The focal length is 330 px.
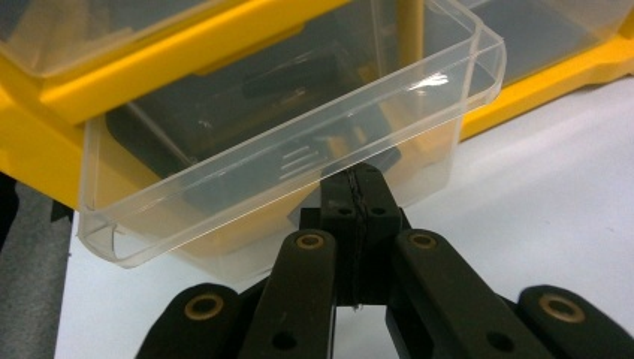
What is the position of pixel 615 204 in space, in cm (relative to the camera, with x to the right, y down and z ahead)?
(14.0, 1.1, 15.1)

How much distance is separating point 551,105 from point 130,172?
0.708ft

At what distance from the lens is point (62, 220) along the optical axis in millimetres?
1094

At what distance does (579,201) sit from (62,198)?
0.719ft

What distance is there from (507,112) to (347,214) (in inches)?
5.42

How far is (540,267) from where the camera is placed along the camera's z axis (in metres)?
0.145

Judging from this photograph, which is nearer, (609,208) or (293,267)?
(293,267)

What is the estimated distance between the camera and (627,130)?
0.549ft

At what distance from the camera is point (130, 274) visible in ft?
0.633

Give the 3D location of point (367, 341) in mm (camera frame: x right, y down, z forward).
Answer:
(22, 73, 146)

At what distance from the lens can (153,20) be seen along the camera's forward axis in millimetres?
88

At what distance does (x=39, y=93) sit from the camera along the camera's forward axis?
9.1cm

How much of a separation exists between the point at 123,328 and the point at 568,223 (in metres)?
0.234

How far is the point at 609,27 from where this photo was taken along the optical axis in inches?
6.34

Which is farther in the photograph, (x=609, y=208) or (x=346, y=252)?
(x=609, y=208)

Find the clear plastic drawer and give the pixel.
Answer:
[284, 142]

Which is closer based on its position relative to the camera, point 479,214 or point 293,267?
point 293,267

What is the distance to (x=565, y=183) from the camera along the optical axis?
0.528 feet
